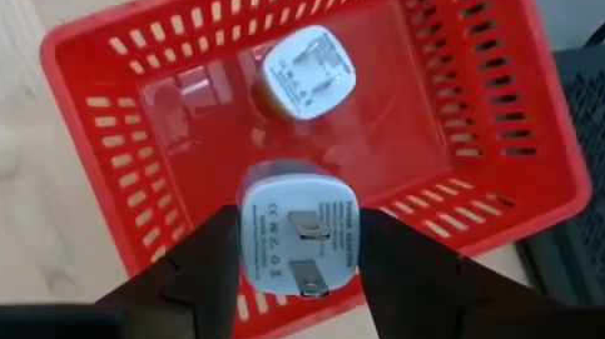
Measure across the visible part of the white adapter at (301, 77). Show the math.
Physical size ≈ 3.0 cm
Edge pixels: (271, 98), (344, 49)
Apparent size = √((344 − 271)² + (98 − 49)²) = 88 px
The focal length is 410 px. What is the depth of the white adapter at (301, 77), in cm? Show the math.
Depth = focal length × physical size ÷ apparent size = 410 × 3.0 ÷ 88 = 14.0 cm
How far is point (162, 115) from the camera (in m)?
0.173
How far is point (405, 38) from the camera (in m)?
0.181
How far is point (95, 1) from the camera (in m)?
0.169
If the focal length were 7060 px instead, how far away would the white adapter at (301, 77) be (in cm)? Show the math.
Depth = focal length × physical size ÷ apparent size = 7060 × 3.0 ÷ 88 = 240.7 cm
